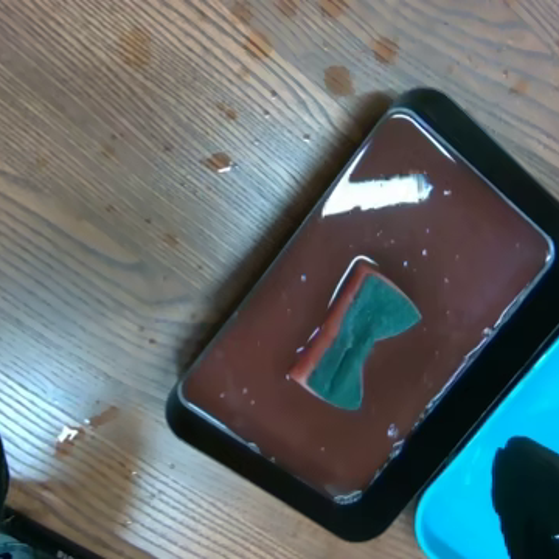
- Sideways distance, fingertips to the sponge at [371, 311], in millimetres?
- Estimate: 86 millimetres to the right.
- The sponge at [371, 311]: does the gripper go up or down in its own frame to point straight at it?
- Shift down.
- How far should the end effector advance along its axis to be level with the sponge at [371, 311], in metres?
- Looks like 0.244 metres.
